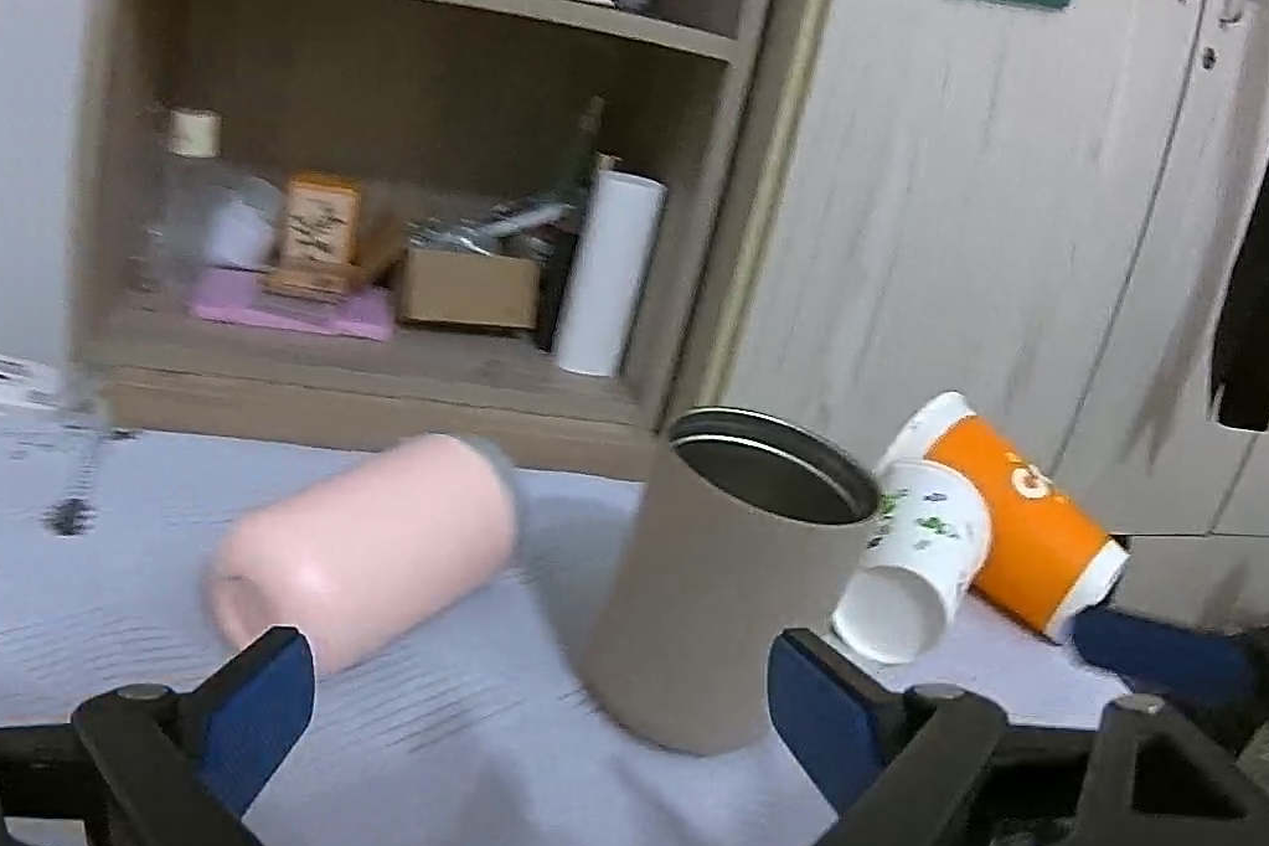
the taupe cup at (751, 531), width
Roughly is fine.
Answer:
68 millimetres
Teleop here, how wide is the pink cup at (385, 542) so I can set the jaws? Roughly is fine.
Answer:
57 millimetres
Figure out the length of the taupe cup at (751, 531). Roughly is fine.
Answer:
119 millimetres
Next, the distance between the taupe cup at (751, 531) and the pink cup at (385, 542). Roughly is fine.
Answer:
118 millimetres
camera to the wardrobe at (1012, 212) distance pls
Roughly is fine.
Answer:
673 millimetres
